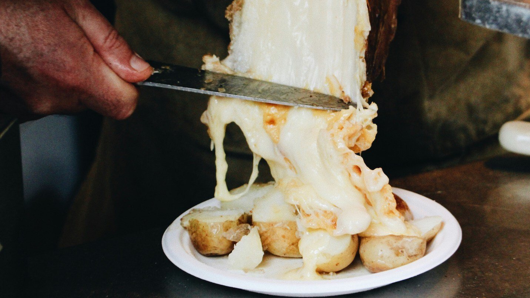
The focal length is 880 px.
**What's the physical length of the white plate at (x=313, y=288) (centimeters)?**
18.7cm

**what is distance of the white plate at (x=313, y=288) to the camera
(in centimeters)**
55.8cm

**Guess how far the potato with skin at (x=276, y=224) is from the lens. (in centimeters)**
64.0cm

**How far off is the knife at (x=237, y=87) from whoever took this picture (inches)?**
25.9in

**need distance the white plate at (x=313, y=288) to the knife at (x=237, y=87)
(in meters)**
0.174m

